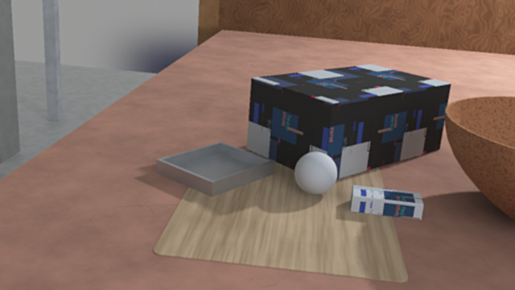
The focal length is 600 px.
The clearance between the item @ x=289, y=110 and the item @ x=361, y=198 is 4.6 cm.
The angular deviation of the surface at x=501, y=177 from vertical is 28 deg.
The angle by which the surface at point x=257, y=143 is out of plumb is 0 deg.
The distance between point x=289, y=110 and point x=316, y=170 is 10.1 cm.
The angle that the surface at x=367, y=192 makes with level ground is 0 deg.
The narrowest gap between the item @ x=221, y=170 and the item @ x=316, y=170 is 3.9 cm.
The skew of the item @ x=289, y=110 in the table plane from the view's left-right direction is 41 deg.
